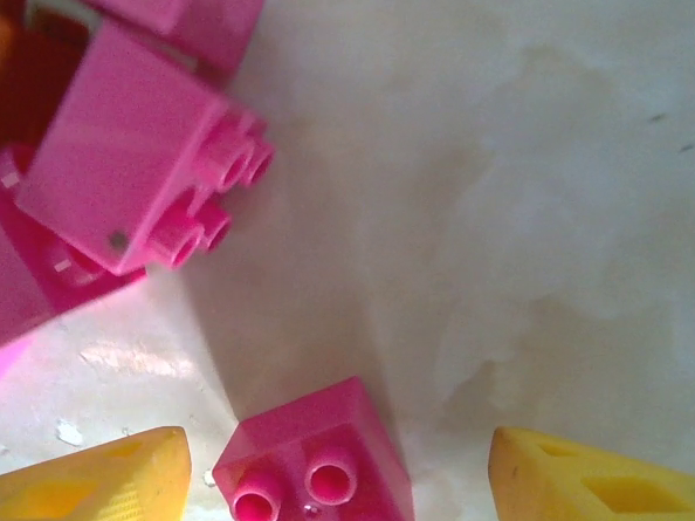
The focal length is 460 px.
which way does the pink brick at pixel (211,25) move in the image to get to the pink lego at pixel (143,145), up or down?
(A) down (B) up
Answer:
A
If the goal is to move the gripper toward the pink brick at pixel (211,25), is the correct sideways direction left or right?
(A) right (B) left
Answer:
B
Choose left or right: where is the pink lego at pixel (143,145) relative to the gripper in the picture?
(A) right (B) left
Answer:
B
